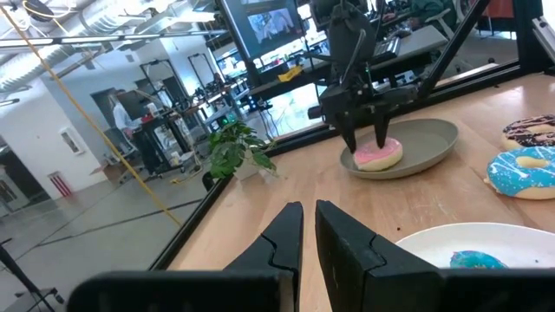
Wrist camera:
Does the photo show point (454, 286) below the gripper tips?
yes
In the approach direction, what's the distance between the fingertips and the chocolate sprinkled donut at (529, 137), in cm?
24.2 cm
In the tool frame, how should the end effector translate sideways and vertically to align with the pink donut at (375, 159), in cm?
right by 14.4 cm, then down by 10.0 cm
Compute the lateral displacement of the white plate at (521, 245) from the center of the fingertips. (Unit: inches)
right by 8.0 in
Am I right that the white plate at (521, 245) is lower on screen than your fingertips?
yes
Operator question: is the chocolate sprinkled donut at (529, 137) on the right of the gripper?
yes
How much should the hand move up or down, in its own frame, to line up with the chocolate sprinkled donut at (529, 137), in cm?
down by 3.8 cm
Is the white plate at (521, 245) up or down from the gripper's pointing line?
down
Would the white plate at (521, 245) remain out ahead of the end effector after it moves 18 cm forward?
no
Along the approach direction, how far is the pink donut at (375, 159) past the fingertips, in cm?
33.4 cm
